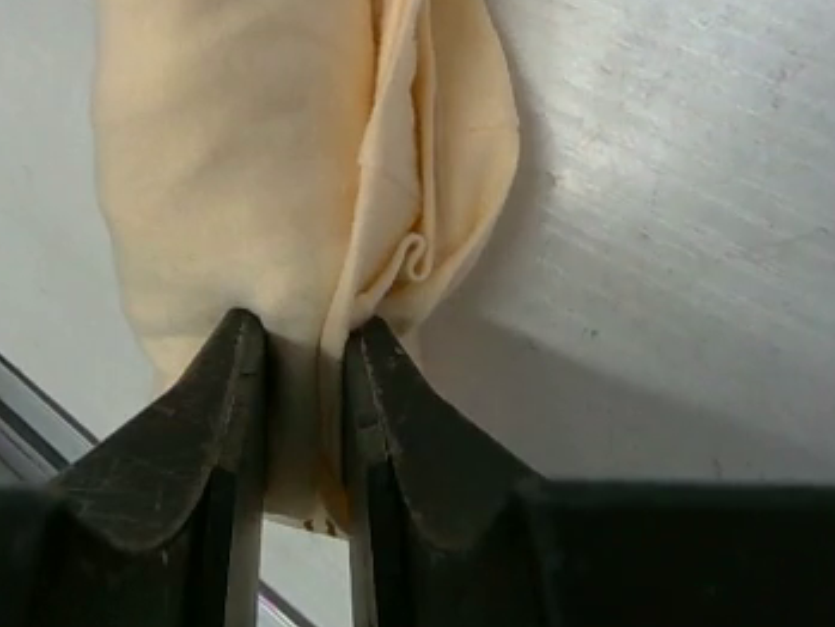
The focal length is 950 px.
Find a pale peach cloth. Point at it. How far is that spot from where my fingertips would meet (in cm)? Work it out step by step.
Where the fingertips would meet: pixel (292, 319), depth ≈ 14.9 cm
Pale peach cloth: pixel (307, 120), depth ≈ 13.9 cm
Forward = object depth − fingertip depth = 13.9 − 14.9 = -1.0 cm
Right of the fingertips ≈ 0.2 cm
Down from the fingertips ≈ -3.0 cm
Total distance = √(forward² + right² + down²) = √((-1.0)² + 0.2² + (-3.0)²) = 3.2 cm
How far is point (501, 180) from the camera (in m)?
0.144
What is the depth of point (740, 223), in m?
0.134
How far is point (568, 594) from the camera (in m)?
0.032
